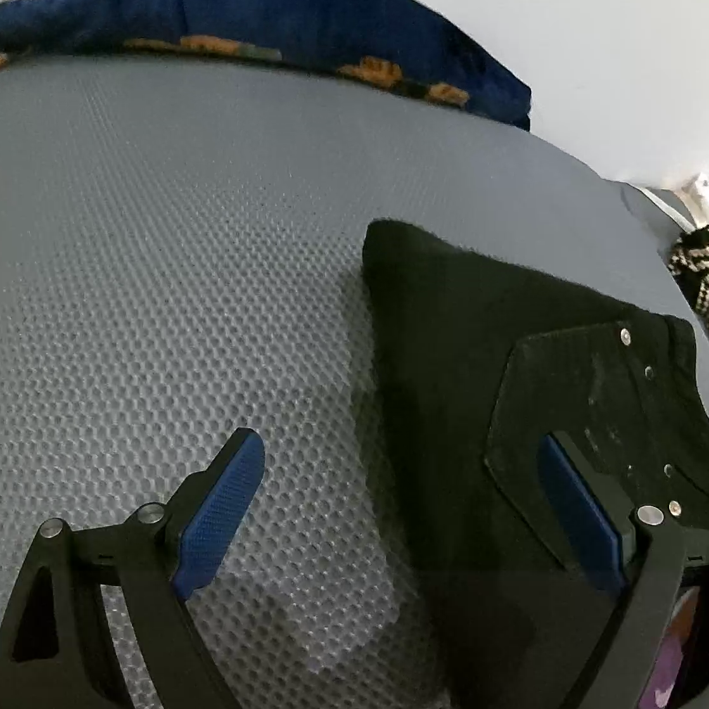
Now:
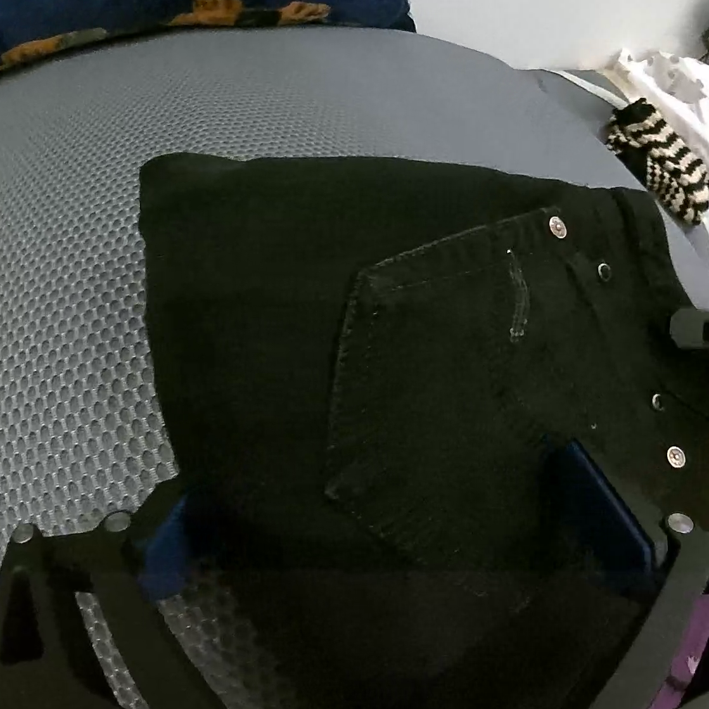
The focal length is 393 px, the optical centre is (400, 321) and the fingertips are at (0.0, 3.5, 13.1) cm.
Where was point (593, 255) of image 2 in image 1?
[645, 360]
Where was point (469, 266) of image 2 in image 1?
[572, 351]
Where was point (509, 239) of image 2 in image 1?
[597, 338]
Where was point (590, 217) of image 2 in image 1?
[647, 334]
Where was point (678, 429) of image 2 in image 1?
[678, 491]
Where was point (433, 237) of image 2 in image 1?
[556, 327]
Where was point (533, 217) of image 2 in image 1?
[612, 326]
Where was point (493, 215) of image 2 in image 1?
[590, 320]
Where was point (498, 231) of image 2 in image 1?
[591, 332]
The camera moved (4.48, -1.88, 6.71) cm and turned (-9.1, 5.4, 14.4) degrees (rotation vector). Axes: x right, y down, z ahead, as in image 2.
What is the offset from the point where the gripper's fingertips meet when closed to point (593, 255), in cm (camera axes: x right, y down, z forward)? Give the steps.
Same point in image 1: (645, 360)
Lens distortion: too large to triangulate
Depth ≈ 15.4 cm
Right of the camera ≈ 8.4 cm
Down from the camera ≈ -2.9 cm
Offset = (right, down, depth) − fingertips = (8.4, -2.9, 15.4) − (0.0, 3.5, 13.1) = (8.4, -6.4, 2.3) cm
Is that point where the fingertips would close? no
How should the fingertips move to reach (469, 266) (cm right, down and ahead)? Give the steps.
Same point in image 1: (572, 351)
Lens distortion: too large to triangulate
Depth ≈ 12.4 cm
Right of the camera = (x − centre x) × depth ÷ focal length = (469 − 400) × 12.4 ÷ 393 = 2.2 cm
Down from the camera = (y − centre y) × depth ÷ focal length = (266 − 321) × 12.4 ÷ 393 = -1.7 cm
Offset = (right, down, depth) − fingertips = (2.2, -1.7, 12.4) − (0.0, 3.5, 13.1) = (2.2, -5.2, -0.7) cm
Is that point where the fingertips would close? no
